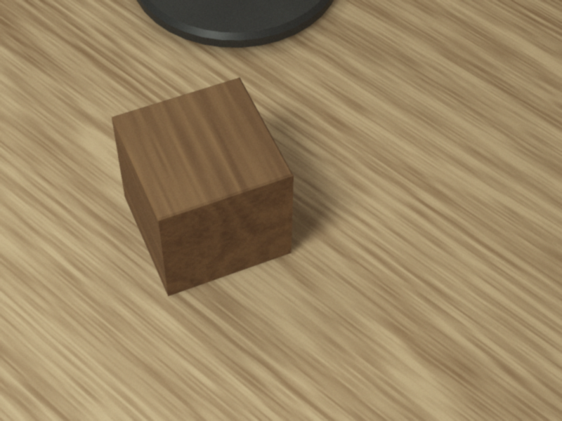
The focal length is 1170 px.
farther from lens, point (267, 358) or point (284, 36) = point (284, 36)
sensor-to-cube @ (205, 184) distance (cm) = 35.2
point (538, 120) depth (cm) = 42.6
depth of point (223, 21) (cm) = 44.2
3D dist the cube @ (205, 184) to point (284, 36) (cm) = 11.2
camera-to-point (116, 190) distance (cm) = 40.5
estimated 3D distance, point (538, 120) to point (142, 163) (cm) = 15.3
